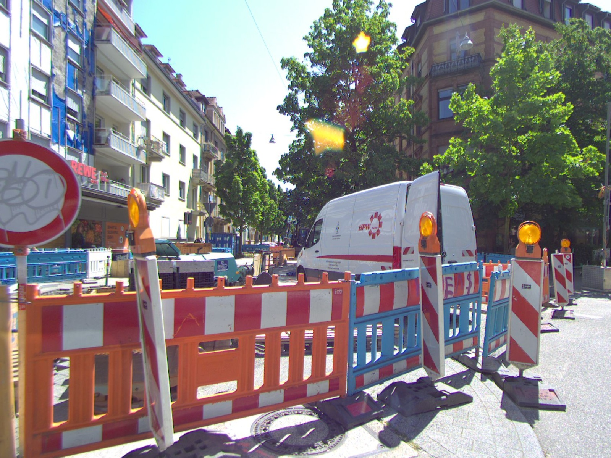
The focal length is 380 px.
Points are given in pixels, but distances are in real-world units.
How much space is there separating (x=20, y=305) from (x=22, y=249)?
7.25 meters

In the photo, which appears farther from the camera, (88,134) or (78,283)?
(88,134)

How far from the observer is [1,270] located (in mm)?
11104

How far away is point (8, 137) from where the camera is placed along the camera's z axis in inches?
591

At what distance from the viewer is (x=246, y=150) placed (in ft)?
129

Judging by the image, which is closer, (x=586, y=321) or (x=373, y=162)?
(x=586, y=321)

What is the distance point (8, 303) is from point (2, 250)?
28.5ft

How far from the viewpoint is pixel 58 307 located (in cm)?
1152

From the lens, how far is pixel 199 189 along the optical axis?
43.2m

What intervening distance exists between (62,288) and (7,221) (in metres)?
11.6

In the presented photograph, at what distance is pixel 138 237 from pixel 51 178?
26.8 meters

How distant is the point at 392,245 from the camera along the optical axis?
7104mm

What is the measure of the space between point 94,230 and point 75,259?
379 mm

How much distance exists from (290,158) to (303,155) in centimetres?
181

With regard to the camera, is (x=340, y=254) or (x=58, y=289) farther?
(x=58, y=289)

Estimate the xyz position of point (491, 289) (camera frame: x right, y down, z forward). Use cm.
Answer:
(222, 69, 447)

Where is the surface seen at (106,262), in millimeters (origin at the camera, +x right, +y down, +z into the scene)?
(-6603, 1053, 12536)

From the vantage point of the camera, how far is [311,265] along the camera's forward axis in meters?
10.6

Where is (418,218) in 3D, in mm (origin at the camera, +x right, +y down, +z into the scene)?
(1979, -184, 6548)

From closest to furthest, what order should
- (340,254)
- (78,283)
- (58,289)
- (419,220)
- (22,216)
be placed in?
(22,216), (419,220), (340,254), (58,289), (78,283)

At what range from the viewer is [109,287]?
1213 cm

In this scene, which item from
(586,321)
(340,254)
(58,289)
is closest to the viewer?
(586,321)

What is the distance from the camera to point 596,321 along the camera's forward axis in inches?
276
